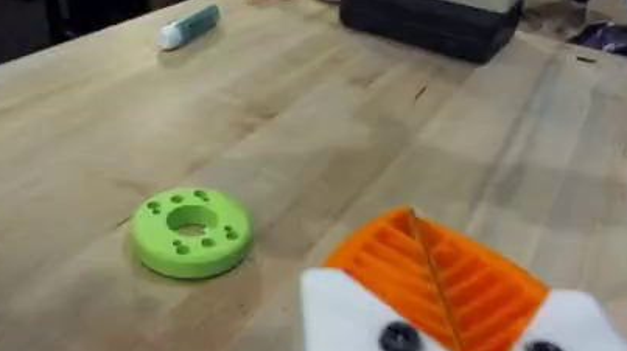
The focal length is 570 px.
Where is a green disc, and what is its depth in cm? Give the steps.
Pixel: (190, 221)
Edges: (133, 233), (249, 233)
Apparent span = 249 − 133 = 116 px
Actual span ≈ 8.3 cm
Depth = focal length × actual span / apparent span = 570 × 8.3 / 116 = 40.8 cm
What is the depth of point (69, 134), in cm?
54.6
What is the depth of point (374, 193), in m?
0.506
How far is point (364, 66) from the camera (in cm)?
74.1
